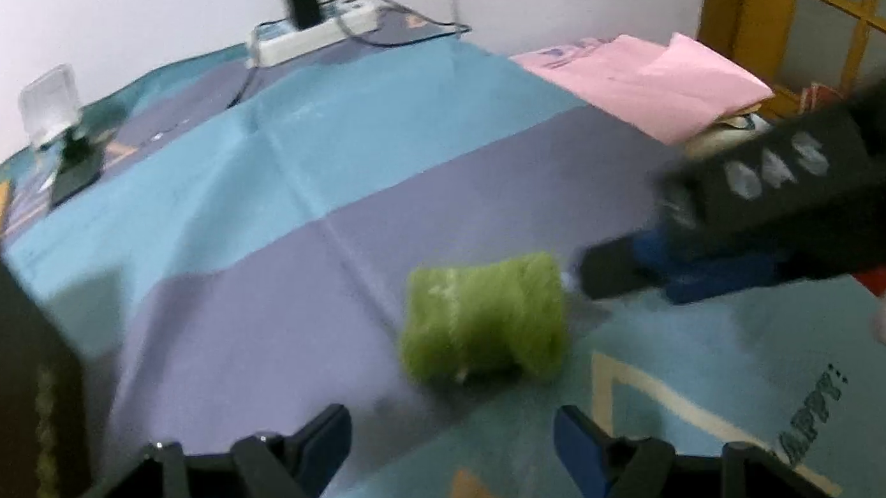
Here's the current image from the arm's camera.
Query: what is distance of the small green soft toy to the camera
I need it in cm. Leave out the unit.
Result: 18.8
Query: For a 10 centimetres opening, is the small green soft toy narrow enough? True or false?
Result: True
Query: How long is the small green soft toy at its longest point? I need it in cm. Leave out the unit.
Result: 6.5
